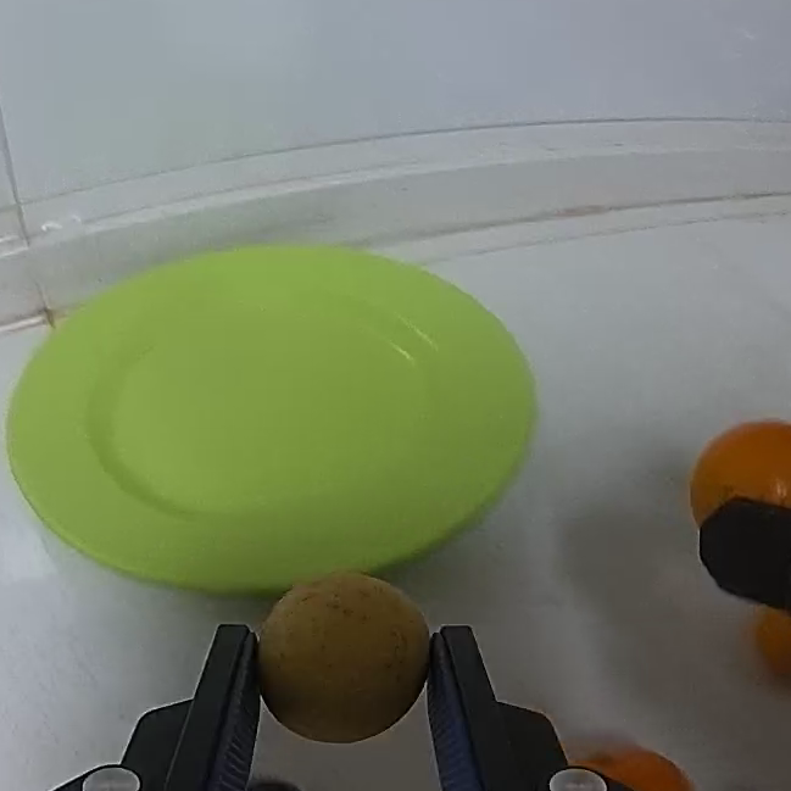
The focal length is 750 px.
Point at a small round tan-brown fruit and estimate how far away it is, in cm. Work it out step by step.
Pixel: (340, 655)
Endpoints: (258, 656), (427, 656)
Apparent size = 427 − 258 = 169 px
Actual size ≈ 2.5 cm
Depth = focal length × actual size ÷ apparent size = 750 × 2.5 ÷ 169 = 11.1 cm
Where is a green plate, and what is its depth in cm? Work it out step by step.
Pixel: (260, 418)
Endpoints: (13, 472), (524, 361)
Apparent size = √((524 − 13)² + (472 − 361)²) = 523 px
Actual size ≈ 21.5 cm
Depth = focal length × actual size ÷ apparent size = 750 × 21.5 ÷ 523 = 30.8 cm
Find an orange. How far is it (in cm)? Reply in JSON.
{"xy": [780, 462], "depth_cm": 14.1}
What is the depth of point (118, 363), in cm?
33.1
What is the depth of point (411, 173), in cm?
41.0
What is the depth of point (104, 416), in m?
0.307
